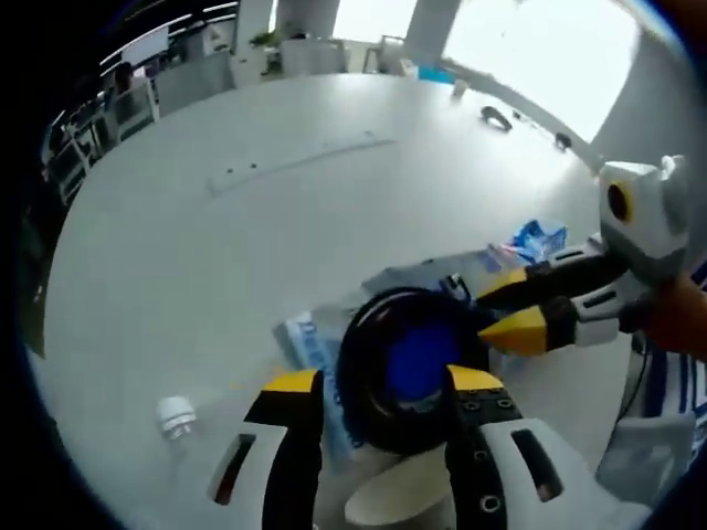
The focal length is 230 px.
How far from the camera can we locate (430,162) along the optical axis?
0.330 metres

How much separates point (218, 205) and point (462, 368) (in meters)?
0.273

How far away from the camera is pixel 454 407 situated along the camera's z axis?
8.0cm

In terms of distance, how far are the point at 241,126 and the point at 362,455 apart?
1.647 feet

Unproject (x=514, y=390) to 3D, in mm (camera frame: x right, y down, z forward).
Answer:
(123, 105, 163)

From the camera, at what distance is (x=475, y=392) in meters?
0.085

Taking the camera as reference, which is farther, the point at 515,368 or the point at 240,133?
the point at 240,133

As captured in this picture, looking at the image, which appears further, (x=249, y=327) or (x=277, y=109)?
(x=277, y=109)

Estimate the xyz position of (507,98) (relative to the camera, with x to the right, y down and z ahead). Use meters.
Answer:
(1.211, -1.592, 1.456)

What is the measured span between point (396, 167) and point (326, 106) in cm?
27.4

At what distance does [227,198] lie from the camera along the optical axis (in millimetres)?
220

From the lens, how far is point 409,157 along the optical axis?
0.327 meters

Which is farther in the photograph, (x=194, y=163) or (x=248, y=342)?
(x=194, y=163)

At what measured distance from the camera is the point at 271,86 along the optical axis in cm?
49.0

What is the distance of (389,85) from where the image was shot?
0.626 metres

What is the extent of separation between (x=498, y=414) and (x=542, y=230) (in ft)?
1.023

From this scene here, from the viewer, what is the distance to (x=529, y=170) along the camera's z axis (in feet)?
1.455

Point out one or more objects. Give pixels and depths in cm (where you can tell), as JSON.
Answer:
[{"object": "white table", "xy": [221, 254], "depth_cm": 18.3}, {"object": "packet", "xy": [538, 235], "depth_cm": 27.3}, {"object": "small white cap", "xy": [175, 416]}]
